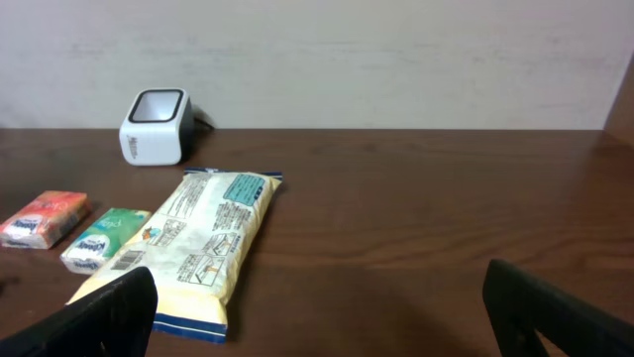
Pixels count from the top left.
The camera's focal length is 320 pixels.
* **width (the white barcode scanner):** 10.3 cm
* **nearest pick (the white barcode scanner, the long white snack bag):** the long white snack bag
